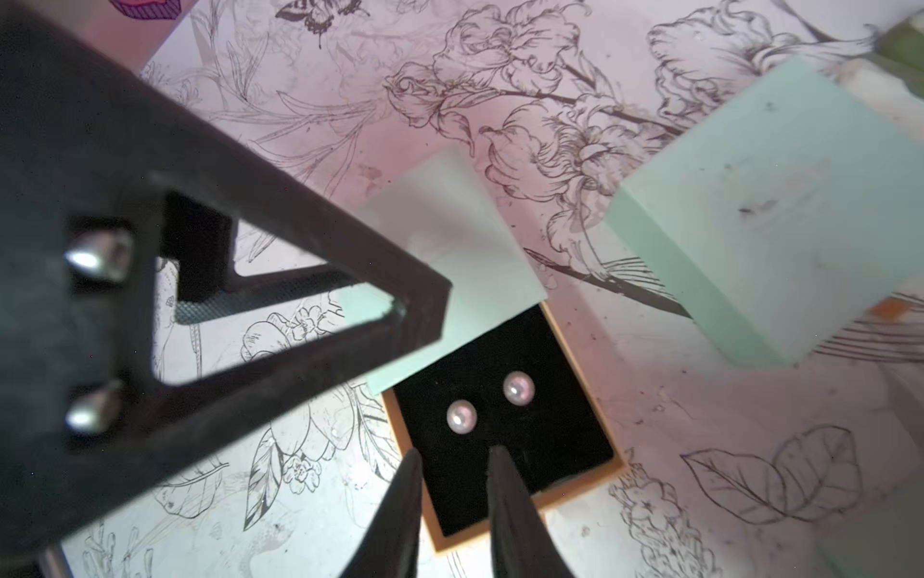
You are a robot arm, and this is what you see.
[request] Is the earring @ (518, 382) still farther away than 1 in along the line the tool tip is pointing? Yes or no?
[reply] yes
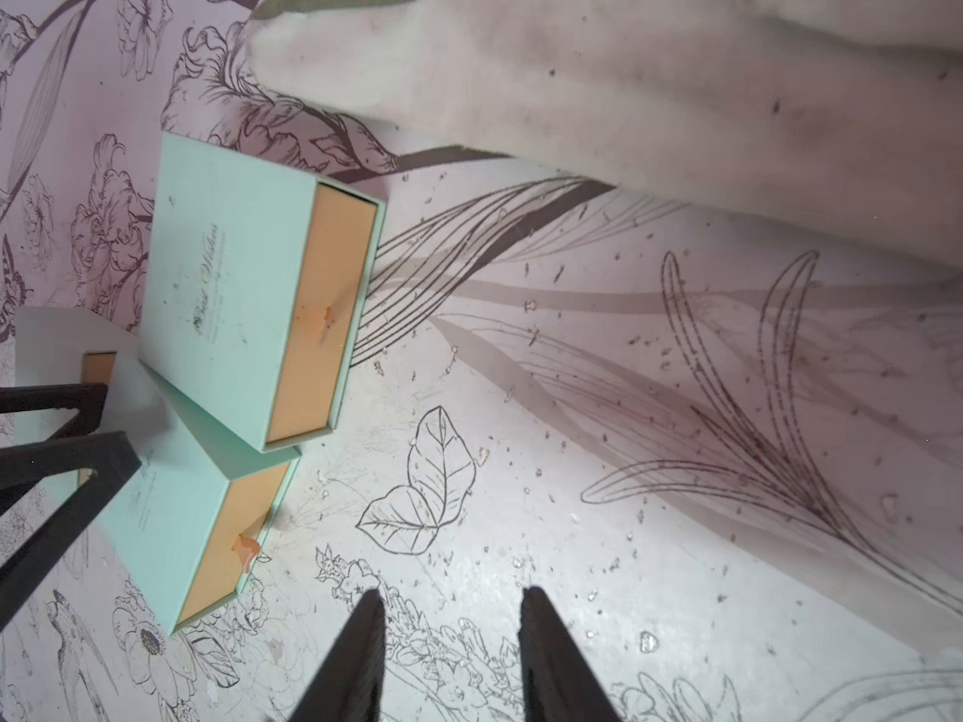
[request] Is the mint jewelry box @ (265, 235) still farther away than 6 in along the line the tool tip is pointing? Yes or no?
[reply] no
